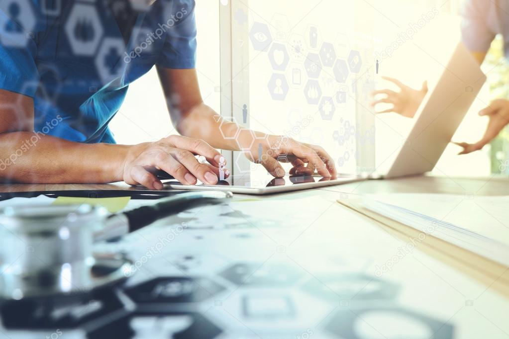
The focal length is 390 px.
Give me the range from the camera to the spot at (506, 114). Answer in a sentence. -> The z-distance from the camera to the spot at (506, 114) is 390 mm.
Quick check: how far is the spot at (506, 114) from the yellow sticky note seen at (96, 202)? Answer in a sentence. -> In the real scene, the spot at (506, 114) and the yellow sticky note seen at (96, 202) are separated by 449 mm, point to point.
Is distance camera to the yellow sticky note seen at (96, 202) smaller than 300 mm? Reply YES or NO. -> NO
How far does the camera sit from the spot at (470, 71)? Answer in a sentence. -> The camera is separated from the spot at (470, 71) by 399 mm.
camera to the spot at (16, 30) distance pls
Answer in a sentence. -> The distance from the camera to the spot at (16, 30) is 650 mm.
